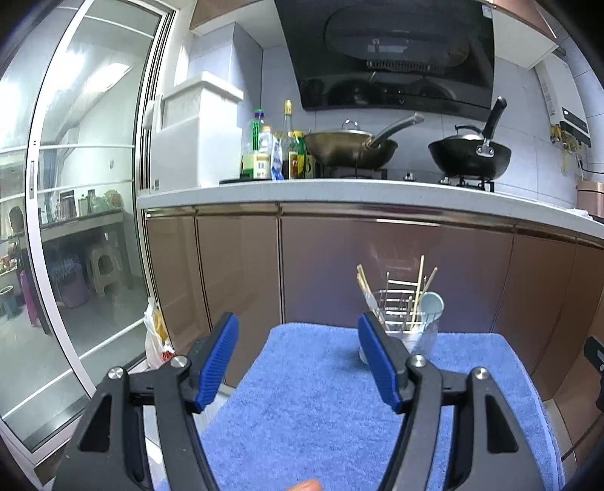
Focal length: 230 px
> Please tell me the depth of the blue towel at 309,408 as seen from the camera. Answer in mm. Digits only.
310
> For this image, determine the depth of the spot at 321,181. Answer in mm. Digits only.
463
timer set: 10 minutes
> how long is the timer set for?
the timer is set for 10 minutes.
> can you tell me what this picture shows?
it's a kitchen with two lidded pans on a stove, brown cabinets, a sliding glass door, and a utensil holder on a blue cloth in front of a two-fingered gripper.
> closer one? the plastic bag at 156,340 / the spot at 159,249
spot at 159,249
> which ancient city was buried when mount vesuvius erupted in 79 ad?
pompeii
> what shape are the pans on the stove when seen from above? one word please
round
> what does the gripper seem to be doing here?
it looks like it's getting ready to handle the utensils or the holder they're standing in.
